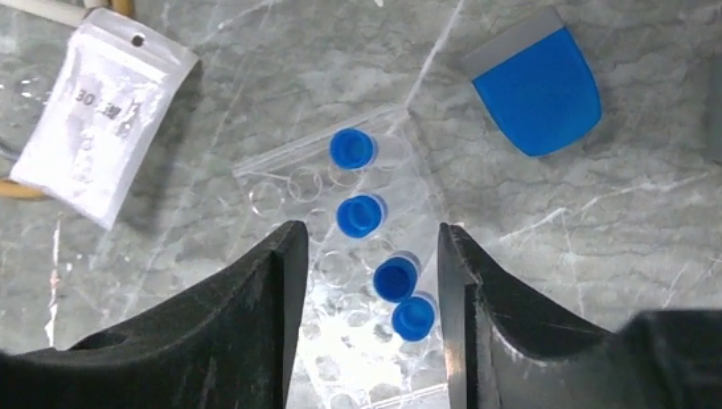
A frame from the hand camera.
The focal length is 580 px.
how far away is the blue scoop seen at (537, 88) from the camera in this shot
[meters]
The camera is 0.224 m from the blue scoop seen at (537, 88).
Report the point-to-point distance between the spot at (54, 50) and the blue scoop seen at (537, 88). [meters]
Around 0.246 m.
Now find how far the spot at (570, 25) is from the spot at (17, 203). [meters]
About 0.299 m, straight-line.
What distance is the spot at (229, 352) from the camera at (meters)?
Estimated at 0.088 m.
Depth of the spot at (13, 178) from the viewer (meters)?
Depth: 0.290 m.
